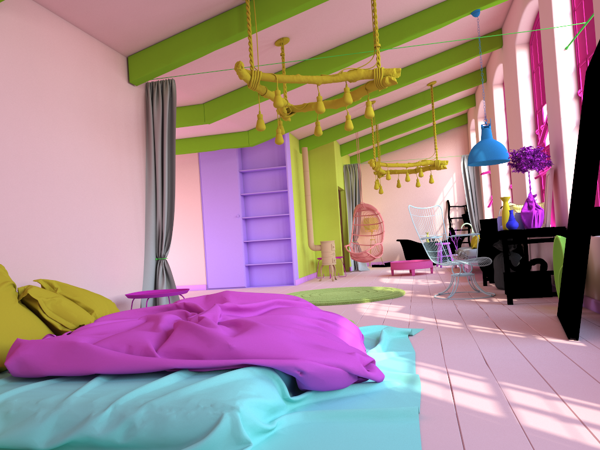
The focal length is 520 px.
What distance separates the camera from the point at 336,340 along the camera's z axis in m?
3.03

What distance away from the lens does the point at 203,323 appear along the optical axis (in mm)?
2743

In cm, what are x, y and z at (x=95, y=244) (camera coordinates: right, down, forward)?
(-189, 12, 479)

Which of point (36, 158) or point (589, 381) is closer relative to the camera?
point (589, 381)

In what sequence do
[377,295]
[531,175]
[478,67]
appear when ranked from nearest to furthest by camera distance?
[377,295] < [531,175] < [478,67]

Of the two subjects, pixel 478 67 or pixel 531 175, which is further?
pixel 478 67

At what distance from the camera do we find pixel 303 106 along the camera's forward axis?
6211 millimetres

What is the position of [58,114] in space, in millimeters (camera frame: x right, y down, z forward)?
(-2051, -991, 4421)

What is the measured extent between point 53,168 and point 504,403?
3.78m

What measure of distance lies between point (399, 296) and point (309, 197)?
4.24m

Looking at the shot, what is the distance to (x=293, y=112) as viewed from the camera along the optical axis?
20.8ft

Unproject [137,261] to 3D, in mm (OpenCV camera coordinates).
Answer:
(-1717, 323, 5487)

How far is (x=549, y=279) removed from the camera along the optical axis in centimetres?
604

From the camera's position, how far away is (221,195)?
34.2ft

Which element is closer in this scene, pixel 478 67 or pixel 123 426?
pixel 123 426

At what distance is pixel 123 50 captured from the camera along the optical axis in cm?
540

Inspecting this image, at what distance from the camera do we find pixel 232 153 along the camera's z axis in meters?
10.4

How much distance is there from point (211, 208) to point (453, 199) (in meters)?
7.46

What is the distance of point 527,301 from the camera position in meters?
5.84

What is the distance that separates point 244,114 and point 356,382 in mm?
6464

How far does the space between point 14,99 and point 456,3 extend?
5422mm

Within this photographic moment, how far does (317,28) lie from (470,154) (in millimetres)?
2507

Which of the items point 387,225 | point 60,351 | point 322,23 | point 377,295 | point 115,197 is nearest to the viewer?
point 60,351
